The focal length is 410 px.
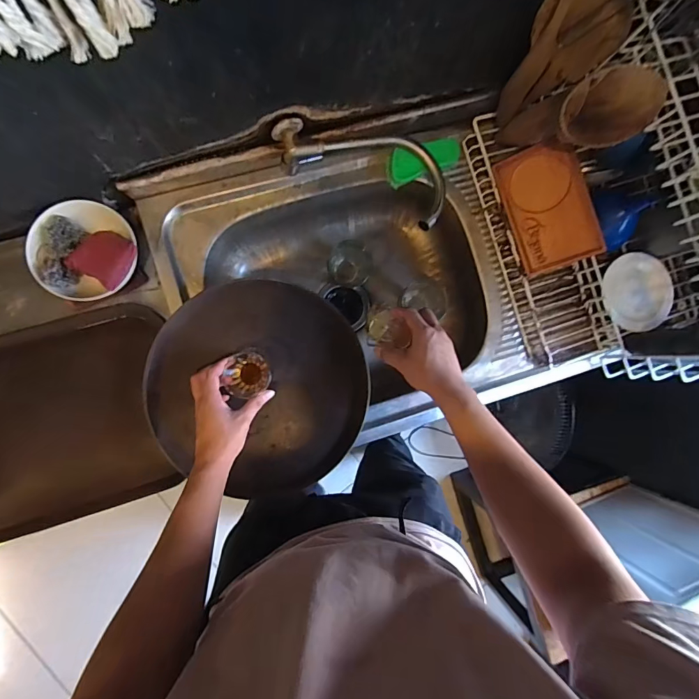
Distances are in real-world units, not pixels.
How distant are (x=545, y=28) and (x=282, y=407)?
0.63 meters

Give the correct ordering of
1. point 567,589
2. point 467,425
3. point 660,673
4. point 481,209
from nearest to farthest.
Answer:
point 660,673
point 567,589
point 467,425
point 481,209

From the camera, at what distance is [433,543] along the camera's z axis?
1.705 ft

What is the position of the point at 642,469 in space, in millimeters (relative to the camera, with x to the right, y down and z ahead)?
(700, 288, 981)

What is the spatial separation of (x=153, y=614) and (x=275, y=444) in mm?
289

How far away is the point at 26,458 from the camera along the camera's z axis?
0.68m

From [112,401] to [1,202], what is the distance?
332 mm

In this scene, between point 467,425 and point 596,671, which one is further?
point 467,425

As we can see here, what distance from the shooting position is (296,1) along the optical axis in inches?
15.91

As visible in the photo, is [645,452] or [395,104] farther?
[645,452]

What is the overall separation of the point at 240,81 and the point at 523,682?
2.008ft

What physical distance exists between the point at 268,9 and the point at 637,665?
610 millimetres

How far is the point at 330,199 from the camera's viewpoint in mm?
789

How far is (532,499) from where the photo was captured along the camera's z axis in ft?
1.36

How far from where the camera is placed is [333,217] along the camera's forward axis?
805mm

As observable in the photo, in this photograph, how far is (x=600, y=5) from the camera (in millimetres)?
477

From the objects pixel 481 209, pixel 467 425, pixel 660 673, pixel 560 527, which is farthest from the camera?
pixel 481 209

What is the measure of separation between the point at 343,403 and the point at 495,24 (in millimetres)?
564

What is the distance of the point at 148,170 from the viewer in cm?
59.7

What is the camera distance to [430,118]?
2.229ft

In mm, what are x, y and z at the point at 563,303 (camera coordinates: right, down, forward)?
(378, -82, 725)

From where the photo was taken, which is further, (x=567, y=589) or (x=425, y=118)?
(x=425, y=118)

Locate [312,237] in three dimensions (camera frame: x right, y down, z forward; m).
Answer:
(-0.073, -0.222, 0.812)
